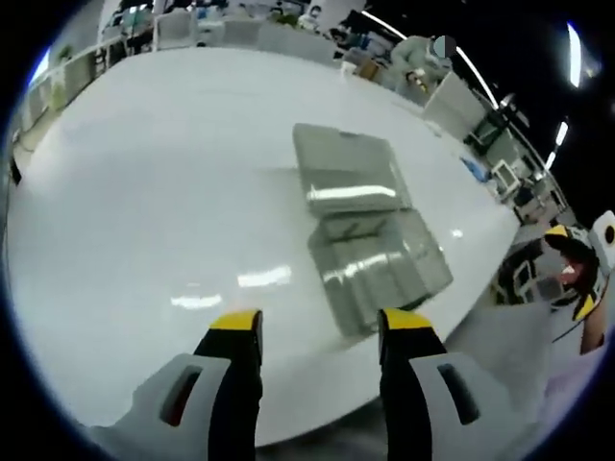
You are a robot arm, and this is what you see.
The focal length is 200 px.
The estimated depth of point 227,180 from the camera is 234 millimeters.
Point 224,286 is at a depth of 168 millimeters.
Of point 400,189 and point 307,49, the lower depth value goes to point 400,189.
